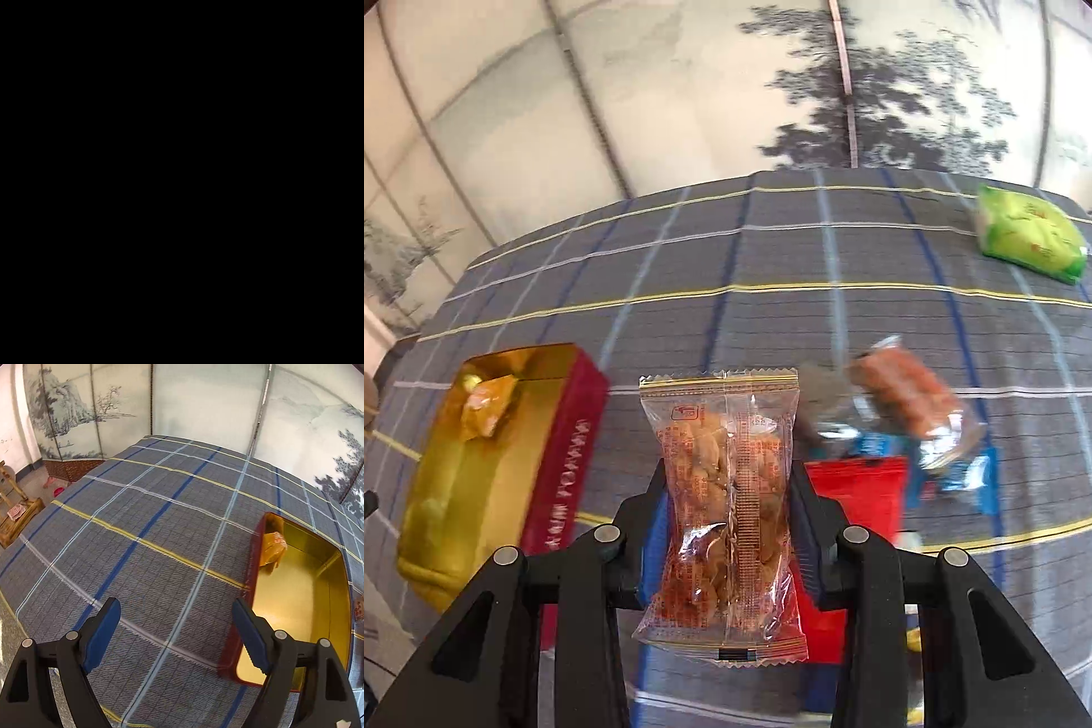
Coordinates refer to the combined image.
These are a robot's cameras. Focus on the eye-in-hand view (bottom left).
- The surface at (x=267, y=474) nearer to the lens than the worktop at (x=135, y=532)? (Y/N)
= N
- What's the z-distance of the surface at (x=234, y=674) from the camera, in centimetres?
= 11.0
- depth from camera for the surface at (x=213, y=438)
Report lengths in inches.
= 26.1
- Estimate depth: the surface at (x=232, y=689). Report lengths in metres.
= 0.135
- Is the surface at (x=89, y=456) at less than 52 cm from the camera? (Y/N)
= N
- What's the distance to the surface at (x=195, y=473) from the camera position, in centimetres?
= 38.7
